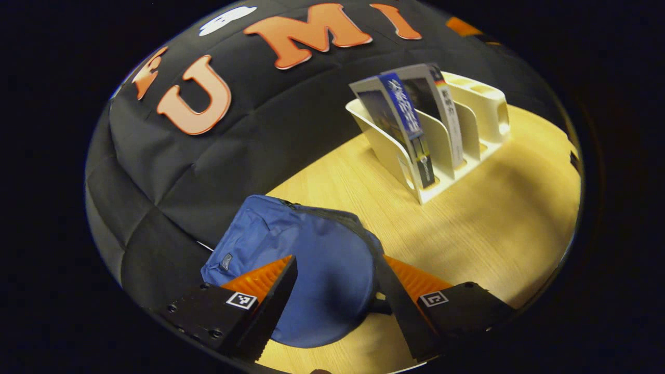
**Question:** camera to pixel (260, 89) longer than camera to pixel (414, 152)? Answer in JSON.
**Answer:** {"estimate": true}

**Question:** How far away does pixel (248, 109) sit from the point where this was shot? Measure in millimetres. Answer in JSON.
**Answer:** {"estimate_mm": 452}

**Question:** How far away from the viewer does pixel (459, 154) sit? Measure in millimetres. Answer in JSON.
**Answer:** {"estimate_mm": 258}

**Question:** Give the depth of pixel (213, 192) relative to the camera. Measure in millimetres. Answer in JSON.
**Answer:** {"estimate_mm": 618}

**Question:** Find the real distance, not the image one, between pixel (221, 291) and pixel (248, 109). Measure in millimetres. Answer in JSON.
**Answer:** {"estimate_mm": 590}

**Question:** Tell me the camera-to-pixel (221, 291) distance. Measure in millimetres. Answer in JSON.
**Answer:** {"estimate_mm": 64}

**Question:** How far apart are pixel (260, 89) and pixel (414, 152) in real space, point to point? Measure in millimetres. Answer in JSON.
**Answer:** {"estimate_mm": 509}

